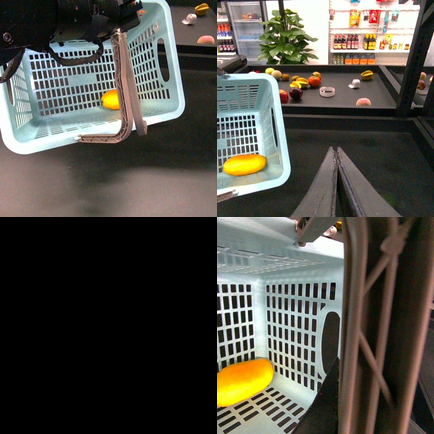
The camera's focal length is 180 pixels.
Find how much deeper the surface at <361, 154> is than the basket at <277, 148> in this image.
A: 0.270 m
B: 0.080 m
C: 0.147 m
D: 0.044 m
A
At what distance from the camera does the mango at <244, 164> appear?
A: 0.877 m
B: 1.514 m
C: 0.508 m
D: 0.295 m
C
Roughly how far is the basket at <277, 148> from the mango at <244, 164> in the actual scene?
A: 0.633 m
B: 0.296 m
C: 0.138 m
C
Find the real distance, not the image one, between the surface at <365, 79> and the surface at <383, 177>.
A: 0.939 m
B: 0.545 m
C: 1.620 m
D: 2.793 m
A
Depth estimate for the surface at <390, 194>, please.
A: 0.396 m
B: 0.575 m
B
distance the surface at <390, 194> and the surface at <361, 154>
A: 0.102 m
B: 0.183 m
B
I need the actual distance from the surface at <336, 102> to the surface at <262, 126>, not the on-screen one.
A: 0.602 m
B: 0.356 m
C: 1.016 m
D: 1.714 m
A
